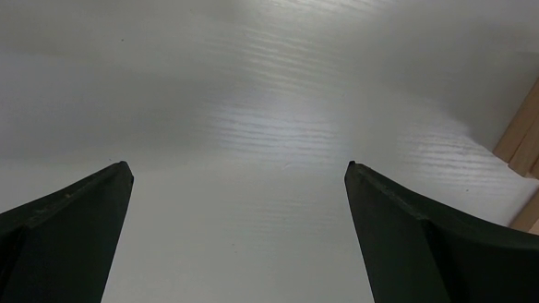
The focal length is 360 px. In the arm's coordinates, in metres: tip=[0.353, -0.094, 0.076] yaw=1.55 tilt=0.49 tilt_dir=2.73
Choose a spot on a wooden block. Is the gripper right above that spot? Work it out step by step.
Wooden block: at (527, 114)
Where the gripper would land: (216, 109)
Gap right in the image ≈ 0.215 m
Gap up in the image ≈ -0.019 m
Image right, in the arm's axes = (cos(yaw), sin(yaw)) = (cos(1.55), sin(1.55)) = (0.021, 1.000)
Image up, in the arm's axes = (-sin(yaw), cos(yaw)) = (-1.000, 0.021)
Move = gap right × image right + gap up × image up = 0.215 × (0.021, 1.000) + (-0.019) × (-1.000, 0.021) = (0.024, 0.215) m
Goal = tip + move = (0.353, -0.094) + (0.024, 0.215) = (0.377, 0.121) m
Length of the move = √(0.024² + 0.215²) = 0.216 m
Lined up (within 0.02 m)? 0.216 ≥ 0.02, so no
